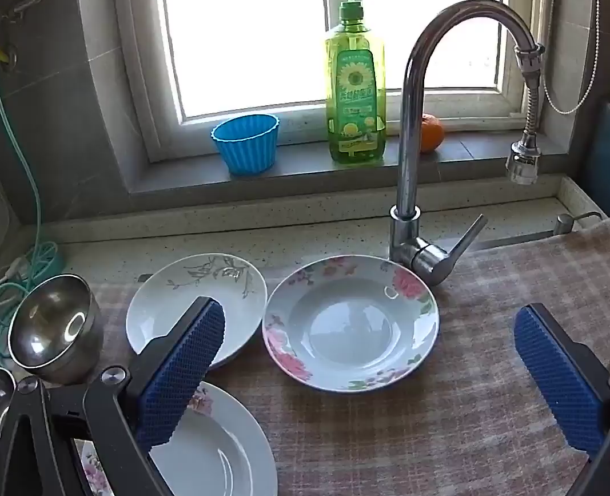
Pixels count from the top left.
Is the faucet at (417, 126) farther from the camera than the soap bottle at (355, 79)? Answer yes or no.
No

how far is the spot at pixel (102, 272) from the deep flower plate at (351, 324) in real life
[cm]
44.0 cm

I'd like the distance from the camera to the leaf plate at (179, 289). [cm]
44.9 cm

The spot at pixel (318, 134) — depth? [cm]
60.9 cm

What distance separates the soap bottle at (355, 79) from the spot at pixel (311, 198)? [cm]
19.4 cm

